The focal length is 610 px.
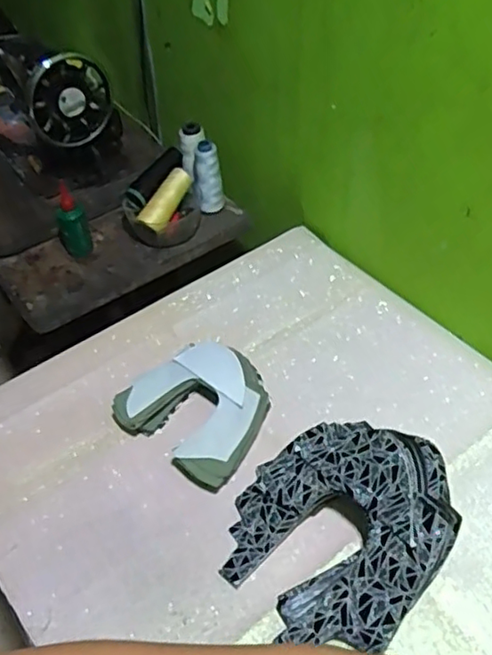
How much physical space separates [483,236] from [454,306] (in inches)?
5.08

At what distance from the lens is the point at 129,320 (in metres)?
0.826

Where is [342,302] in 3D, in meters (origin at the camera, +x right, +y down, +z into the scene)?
(0.132, -0.033, 0.847)

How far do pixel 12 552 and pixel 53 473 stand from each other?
0.097 meters

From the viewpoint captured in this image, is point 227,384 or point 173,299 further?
point 173,299

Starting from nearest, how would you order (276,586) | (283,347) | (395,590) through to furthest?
(395,590) < (276,586) < (283,347)

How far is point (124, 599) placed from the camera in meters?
0.574

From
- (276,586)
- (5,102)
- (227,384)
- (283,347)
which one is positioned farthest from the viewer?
(5,102)

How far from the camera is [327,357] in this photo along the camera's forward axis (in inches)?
30.79

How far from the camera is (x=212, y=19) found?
0.908 metres

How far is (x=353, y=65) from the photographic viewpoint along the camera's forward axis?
0.733m

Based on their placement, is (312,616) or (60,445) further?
(60,445)

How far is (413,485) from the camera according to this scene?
543mm

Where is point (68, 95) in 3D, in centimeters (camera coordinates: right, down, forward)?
(-26.3, -34.3, 91.3)

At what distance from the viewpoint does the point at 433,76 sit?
64.0 cm

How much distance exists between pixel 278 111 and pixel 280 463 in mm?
562

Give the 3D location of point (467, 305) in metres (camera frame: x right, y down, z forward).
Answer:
(0.279, -0.027, 0.781)

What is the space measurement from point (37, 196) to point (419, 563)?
2.696 feet

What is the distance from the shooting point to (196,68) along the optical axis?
107.8 centimetres

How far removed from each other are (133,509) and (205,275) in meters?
0.370

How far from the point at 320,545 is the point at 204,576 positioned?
122 mm

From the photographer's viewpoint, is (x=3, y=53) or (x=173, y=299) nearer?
(x=173, y=299)

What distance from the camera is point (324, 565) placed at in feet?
1.948
